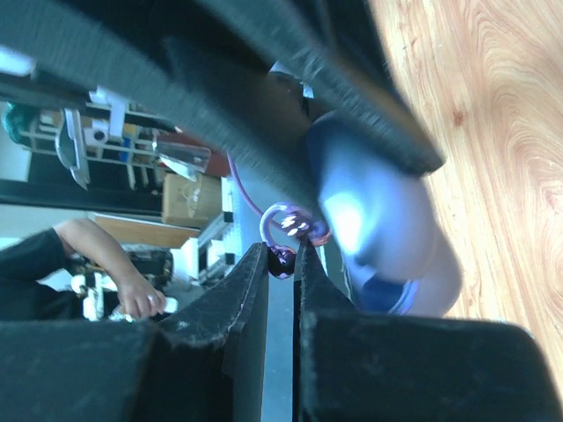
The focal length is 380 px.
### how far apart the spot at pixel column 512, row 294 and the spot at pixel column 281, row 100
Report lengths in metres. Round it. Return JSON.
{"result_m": 0.30}

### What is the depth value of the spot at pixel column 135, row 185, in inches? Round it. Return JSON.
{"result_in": 166}

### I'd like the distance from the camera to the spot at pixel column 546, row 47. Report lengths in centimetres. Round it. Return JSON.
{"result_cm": 31}

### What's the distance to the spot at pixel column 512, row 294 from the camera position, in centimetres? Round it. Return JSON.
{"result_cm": 32}

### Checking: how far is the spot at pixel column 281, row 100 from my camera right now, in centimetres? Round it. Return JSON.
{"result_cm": 13}

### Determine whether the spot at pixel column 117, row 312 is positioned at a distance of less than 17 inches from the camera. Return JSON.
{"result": false}

